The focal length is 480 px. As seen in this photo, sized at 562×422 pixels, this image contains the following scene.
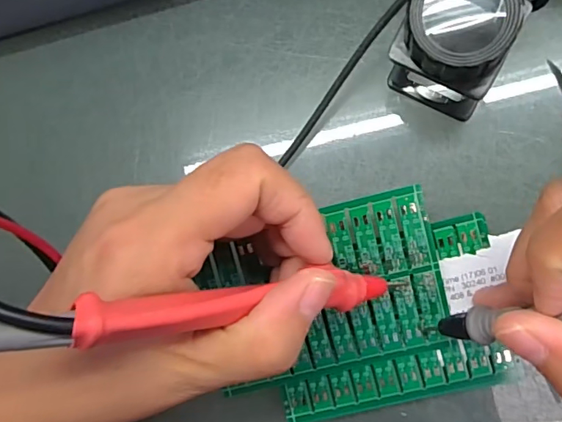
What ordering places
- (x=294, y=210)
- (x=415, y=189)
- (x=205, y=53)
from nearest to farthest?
(x=294, y=210) → (x=415, y=189) → (x=205, y=53)

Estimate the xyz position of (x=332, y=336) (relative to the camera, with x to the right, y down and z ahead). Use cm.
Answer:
(2.2, 5.3, 20.2)

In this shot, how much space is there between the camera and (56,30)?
25.4cm

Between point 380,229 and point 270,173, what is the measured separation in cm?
7.1

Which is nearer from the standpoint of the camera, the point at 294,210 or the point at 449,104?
the point at 294,210

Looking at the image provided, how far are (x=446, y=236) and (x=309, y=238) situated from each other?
77mm

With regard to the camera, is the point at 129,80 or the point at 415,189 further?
the point at 129,80

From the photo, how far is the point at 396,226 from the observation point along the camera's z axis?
0.194 meters

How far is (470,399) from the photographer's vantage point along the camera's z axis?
0.206m

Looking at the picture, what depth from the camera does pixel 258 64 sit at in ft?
0.762

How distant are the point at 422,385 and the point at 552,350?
8.2 cm

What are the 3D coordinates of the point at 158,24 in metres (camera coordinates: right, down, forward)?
(-0.060, -0.092, 0.246)

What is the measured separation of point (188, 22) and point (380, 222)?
138 millimetres

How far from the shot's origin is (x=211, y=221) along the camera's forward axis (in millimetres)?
136

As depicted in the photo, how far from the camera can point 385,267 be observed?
196 mm

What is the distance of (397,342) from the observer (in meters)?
0.199

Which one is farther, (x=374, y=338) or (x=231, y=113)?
(x=231, y=113)

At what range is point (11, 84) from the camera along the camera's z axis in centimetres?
26.5

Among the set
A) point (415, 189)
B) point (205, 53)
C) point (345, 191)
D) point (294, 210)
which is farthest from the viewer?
point (205, 53)

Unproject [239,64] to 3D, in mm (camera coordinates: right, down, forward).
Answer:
(-19, -70, 235)

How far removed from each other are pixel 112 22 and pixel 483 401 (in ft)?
0.828

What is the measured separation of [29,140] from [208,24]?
11.2 centimetres

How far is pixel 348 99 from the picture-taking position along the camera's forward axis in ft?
0.734
